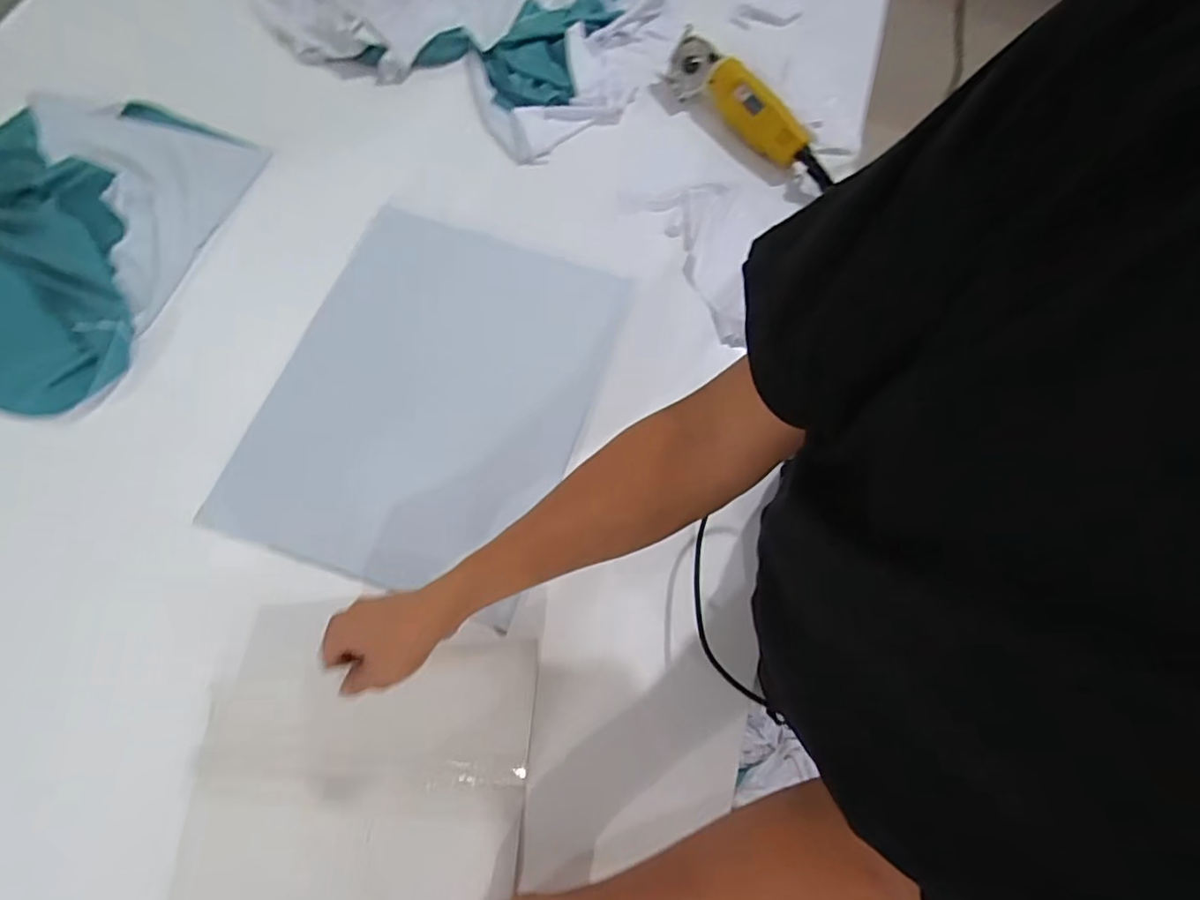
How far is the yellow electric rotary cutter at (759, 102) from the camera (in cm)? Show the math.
Edges: (668, 66), (834, 181)
True size across the line of sight ~ 28.4 cm
Size in pixels = sqrt((834 - 668)**2 + (181 - 66)**2) = 202 px
Focal length ~ 590 px
Depth = focal length * true size / size in pixels = 590 * 28.4 / 202 = 83.0 cm
